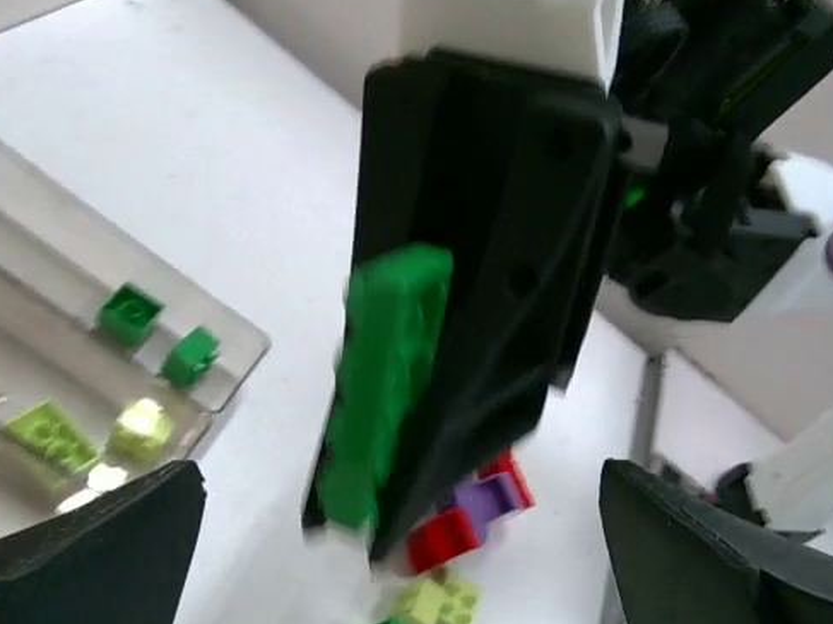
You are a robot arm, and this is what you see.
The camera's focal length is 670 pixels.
<question>Should the photographer's focus distance for the yellow-green lego located at <419, 606> be set nearer or farther compared with that for the green lego located at <395, 301>?</question>
<answer>Farther</answer>
<question>First claim: the yellow-green lego located at <419, 606> is not nearer the camera than the green lego located at <395, 301>. Second claim: the green lego located at <395, 301> is not nearer the camera than the yellow-green lego located at <419, 606>. Which is mistaken, the first claim or the second claim?</question>
<answer>The second claim</answer>
